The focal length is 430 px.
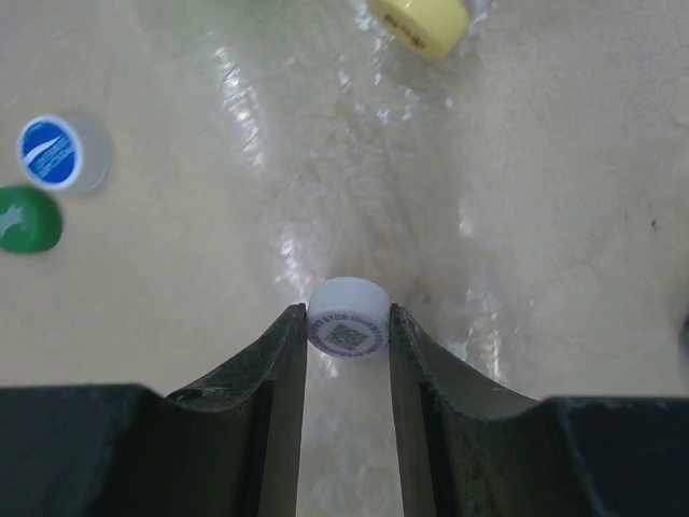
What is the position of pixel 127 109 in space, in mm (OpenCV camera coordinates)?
(-94, -65, 174)

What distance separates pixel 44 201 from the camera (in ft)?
0.59

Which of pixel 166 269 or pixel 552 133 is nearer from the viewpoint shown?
pixel 552 133

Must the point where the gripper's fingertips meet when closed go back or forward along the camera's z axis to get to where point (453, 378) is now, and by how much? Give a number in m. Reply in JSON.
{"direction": "back", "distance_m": 0.066}

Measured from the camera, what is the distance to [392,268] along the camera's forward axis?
0.561ft

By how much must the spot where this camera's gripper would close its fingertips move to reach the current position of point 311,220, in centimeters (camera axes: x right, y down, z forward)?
(-1.5, -3.6, 2.3)

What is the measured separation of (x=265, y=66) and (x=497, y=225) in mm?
109

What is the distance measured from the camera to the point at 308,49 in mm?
160

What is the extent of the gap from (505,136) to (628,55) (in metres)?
0.05

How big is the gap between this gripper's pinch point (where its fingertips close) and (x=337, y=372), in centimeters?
4.4

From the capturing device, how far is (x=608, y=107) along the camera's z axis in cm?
14.9

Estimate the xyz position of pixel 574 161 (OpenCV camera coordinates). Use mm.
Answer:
(81, -38, 154)

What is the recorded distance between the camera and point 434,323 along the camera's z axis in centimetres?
17.3

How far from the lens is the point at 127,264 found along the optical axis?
7.37 inches

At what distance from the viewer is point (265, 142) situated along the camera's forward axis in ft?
0.55

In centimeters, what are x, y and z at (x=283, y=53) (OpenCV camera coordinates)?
(-2.7, -8.1, 16.1)

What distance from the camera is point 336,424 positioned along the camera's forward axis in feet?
0.62

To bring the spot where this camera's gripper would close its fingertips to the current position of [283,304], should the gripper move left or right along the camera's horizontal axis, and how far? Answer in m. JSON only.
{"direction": "left", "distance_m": 0.028}

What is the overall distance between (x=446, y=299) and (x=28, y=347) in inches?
7.86

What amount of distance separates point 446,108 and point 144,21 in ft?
0.41

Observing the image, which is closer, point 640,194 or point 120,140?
point 640,194

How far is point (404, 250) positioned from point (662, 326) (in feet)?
0.34

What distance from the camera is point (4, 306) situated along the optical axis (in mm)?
201

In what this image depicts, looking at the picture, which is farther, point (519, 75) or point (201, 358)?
point (201, 358)

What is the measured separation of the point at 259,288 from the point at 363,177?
0.06 m
